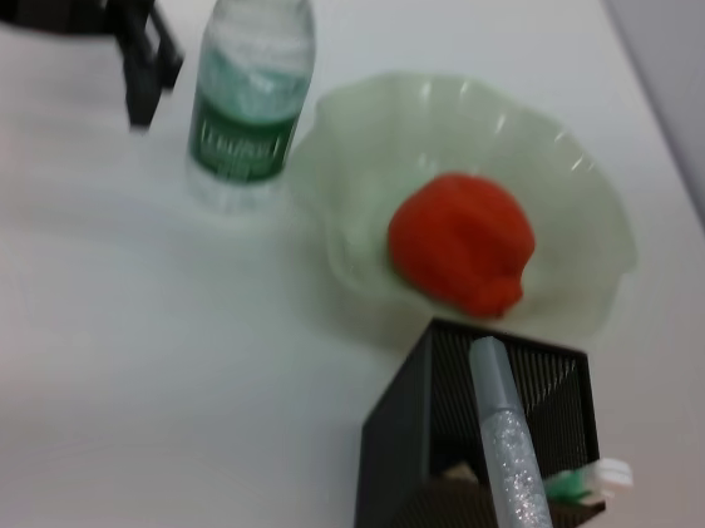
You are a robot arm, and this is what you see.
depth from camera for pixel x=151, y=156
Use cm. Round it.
Approximately 48 centimeters
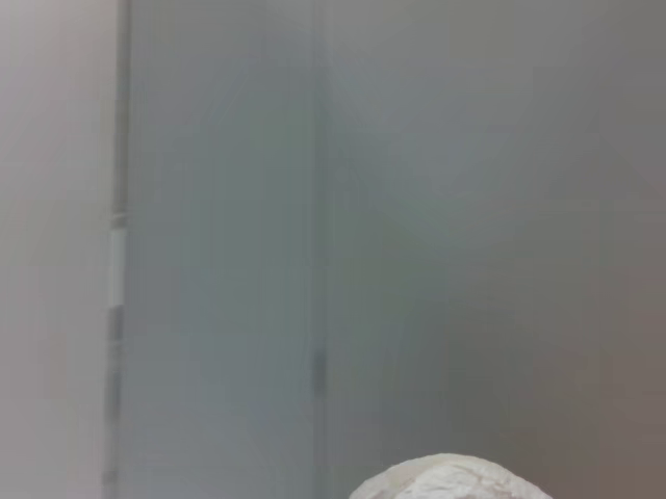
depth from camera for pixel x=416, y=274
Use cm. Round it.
Approximately 59 centimeters
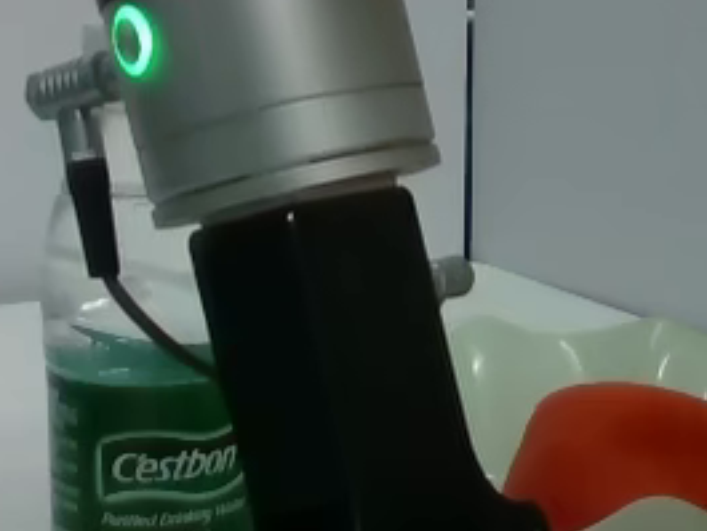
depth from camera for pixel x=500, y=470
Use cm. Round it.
Approximately 58 centimeters
